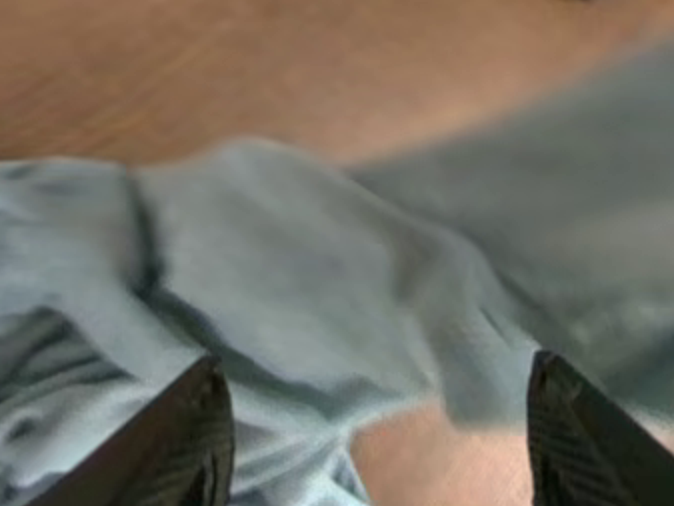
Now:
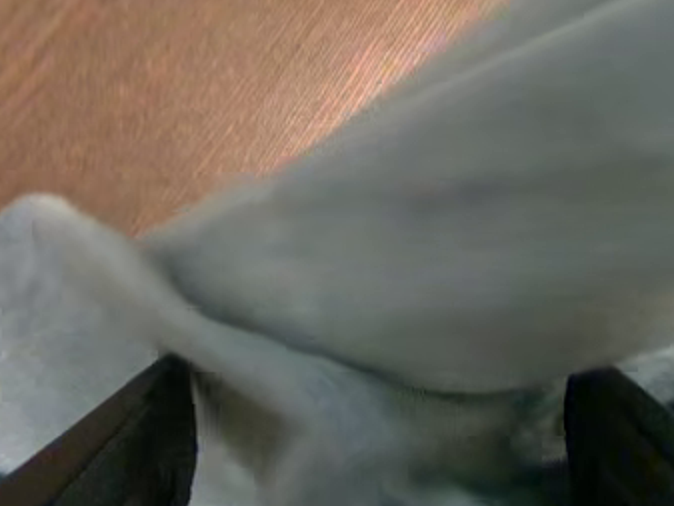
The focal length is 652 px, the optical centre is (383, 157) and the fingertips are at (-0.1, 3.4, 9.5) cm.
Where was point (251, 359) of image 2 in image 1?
[413, 220]
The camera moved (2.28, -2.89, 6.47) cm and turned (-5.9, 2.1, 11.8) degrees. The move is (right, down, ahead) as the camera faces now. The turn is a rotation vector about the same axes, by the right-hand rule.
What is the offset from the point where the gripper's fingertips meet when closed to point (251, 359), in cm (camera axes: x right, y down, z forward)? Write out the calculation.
Same point in image 1: (413, 220)
Lens distortion: small
With the camera's turn undone = (413, 220) rotated by (5.9, -2.1, -11.8) degrees = (394, 148)
Disparity in y = 148 - 359 = -211 px
Pixels from centre = 148 - 157 = -9 px
Depth = (focal length * move down - pixels from centre * move ahead) / disparity = (652 * (-2.89) - (-9) * 6.47) / (-211) = (-1884.28 - (-58.23)) / (-211) = -1826.05 / (-211) = 8.7 cm
Right of the camera = (x - centre x) * depth / focal length = (251 - 383) * 8.7 / 652 = -1.8 cm
Down from the camera = (y - centre y) * depth / focal length = (359 - 157) * 8.7 / 652 = 2.7 cm
From the fingertips = (right, down, depth) - fingertips = (-1.8, 2.7, 8.7) - (-0.1, 3.4, 9.5) = (-1.7, -0.7, -0.8) cm
Between the fingers? yes
